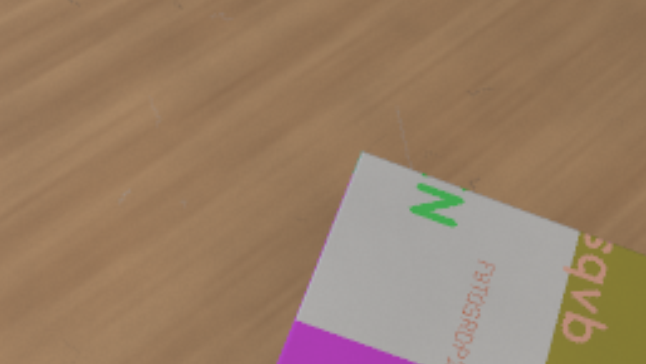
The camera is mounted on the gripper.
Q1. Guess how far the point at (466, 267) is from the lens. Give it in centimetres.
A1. 24.3 centimetres

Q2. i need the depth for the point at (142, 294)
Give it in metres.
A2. 0.263 metres

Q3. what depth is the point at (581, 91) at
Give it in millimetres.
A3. 306 millimetres

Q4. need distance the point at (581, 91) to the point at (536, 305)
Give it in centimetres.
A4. 9.0 centimetres

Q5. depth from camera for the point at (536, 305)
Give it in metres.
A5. 0.240 metres

